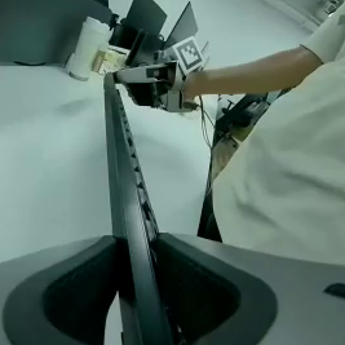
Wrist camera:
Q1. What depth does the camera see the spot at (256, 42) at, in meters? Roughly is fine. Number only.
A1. 3.21

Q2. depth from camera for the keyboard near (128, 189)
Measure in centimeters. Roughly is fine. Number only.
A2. 13

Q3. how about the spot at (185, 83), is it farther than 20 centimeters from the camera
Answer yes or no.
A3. yes

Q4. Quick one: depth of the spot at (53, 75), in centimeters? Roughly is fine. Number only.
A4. 46

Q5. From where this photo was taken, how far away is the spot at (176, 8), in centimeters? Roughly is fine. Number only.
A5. 305

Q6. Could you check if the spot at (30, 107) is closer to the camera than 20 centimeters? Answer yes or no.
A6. no

